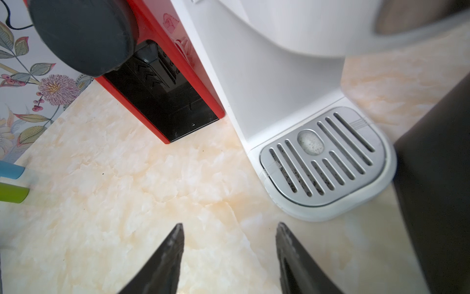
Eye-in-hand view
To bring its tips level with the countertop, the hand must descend 8cm.
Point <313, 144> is 2cm above the countertop.
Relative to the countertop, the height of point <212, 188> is 0cm.
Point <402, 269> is 0cm above the countertop.
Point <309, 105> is 3cm above the countertop.
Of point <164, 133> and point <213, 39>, point <213, 39> is higher.
